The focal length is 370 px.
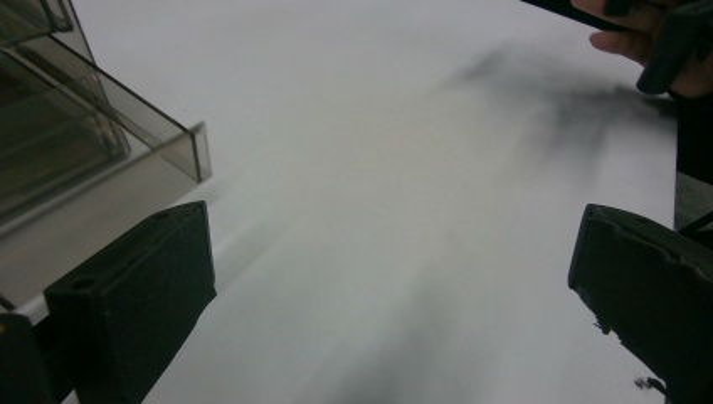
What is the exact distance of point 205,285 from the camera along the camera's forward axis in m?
0.082

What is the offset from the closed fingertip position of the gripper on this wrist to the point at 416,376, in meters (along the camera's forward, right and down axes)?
(0.038, 0.015, 0.065)

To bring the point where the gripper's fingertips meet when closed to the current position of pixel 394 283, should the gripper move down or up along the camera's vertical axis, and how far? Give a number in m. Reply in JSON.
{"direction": "down", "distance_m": 0.032}

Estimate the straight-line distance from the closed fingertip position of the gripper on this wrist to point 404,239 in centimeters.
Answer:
8.6

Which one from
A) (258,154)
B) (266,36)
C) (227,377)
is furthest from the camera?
(266,36)

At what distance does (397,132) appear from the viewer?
259mm

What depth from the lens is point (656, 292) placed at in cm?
6.4

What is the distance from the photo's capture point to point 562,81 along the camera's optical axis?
1.158 feet

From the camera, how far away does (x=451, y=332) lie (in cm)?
16.7

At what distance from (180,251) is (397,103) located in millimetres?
237

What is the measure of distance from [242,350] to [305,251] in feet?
0.178

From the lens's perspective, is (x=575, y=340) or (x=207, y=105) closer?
(x=575, y=340)

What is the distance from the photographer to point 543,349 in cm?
16.8

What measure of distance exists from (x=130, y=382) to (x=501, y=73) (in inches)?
14.45

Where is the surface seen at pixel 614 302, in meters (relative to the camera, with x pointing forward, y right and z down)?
(0.073, 0.052, 0.020)

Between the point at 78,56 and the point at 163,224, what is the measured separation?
0.423ft

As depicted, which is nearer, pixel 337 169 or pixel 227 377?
pixel 227 377

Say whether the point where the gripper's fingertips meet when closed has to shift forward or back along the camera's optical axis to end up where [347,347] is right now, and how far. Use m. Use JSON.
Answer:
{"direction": "forward", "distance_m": 0.041}

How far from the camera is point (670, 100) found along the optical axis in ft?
1.181

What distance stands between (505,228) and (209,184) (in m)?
0.171

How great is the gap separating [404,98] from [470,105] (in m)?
0.056

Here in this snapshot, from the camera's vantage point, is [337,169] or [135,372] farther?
[337,169]

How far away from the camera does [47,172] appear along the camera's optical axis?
174mm

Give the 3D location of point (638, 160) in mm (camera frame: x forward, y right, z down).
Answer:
(283, 220, -33)

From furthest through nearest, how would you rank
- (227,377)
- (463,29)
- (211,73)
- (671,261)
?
(463,29), (211,73), (227,377), (671,261)

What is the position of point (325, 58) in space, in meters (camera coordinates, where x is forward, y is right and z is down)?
(0.312, -0.027, -0.124)

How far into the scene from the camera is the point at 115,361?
58 mm
